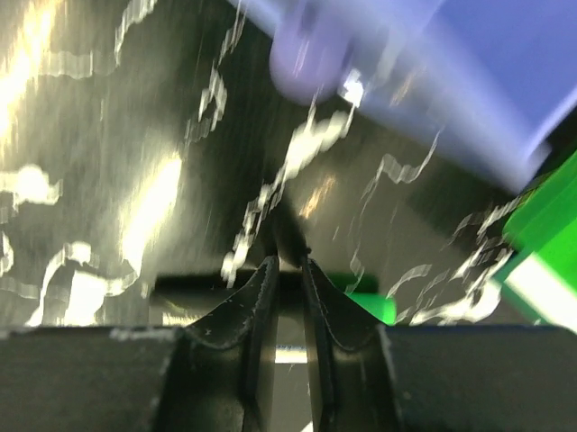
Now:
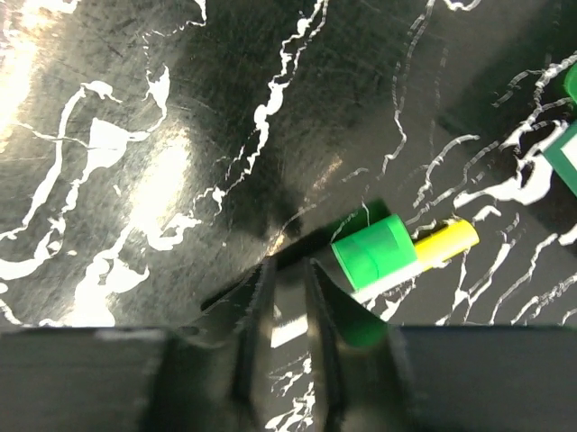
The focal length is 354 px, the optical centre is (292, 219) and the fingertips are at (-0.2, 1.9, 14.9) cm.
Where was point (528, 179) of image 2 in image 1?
[478, 300]
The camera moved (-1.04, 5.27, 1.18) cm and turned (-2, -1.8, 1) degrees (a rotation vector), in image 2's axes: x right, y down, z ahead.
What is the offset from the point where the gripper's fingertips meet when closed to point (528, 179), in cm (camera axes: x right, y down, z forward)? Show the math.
Match in image 1: (478, 300)
Lens distortion: small
With the camera's turn undone = (478, 300) rotated by (2, 1.8, -1) degrees = (492, 285)
Shift in y = 285 - 179 = 106 px
Pixels from centre = 285 - 219 = 66 px
Depth = (focal length × move down - pixels from centre × move ahead) / shift = (354 × 5.27 - 66 × 1.18) / 106 = (1865.58 - 77.88) / 106 = 1787.7 / 106 = 16.9 cm
Right of the camera ≈ 11.4 cm
Down from the camera ≈ -2.0 cm
From the fingertips = (right, down, depth) - fingertips = (11.4, -2.0, 16.9) - (-0.2, 1.9, 14.9) = (11.6, -3.9, 2.0) cm
Between the fingers? no
